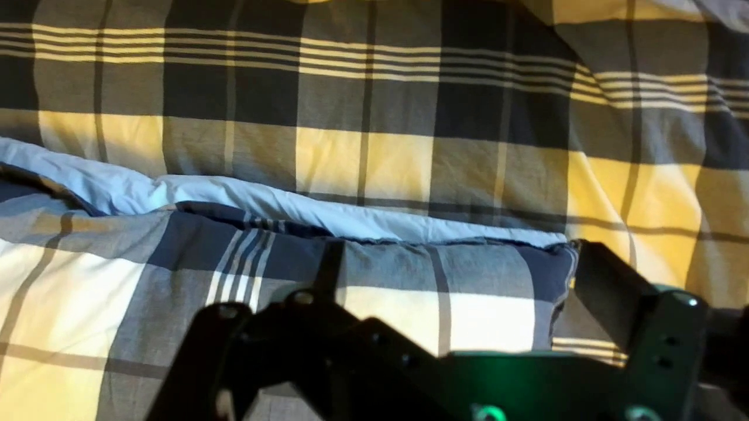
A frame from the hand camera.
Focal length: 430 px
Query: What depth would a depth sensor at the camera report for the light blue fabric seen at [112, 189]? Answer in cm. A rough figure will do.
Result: Along the camera's viewing axis, the light blue fabric seen at [112, 189] is 45 centimetres out.
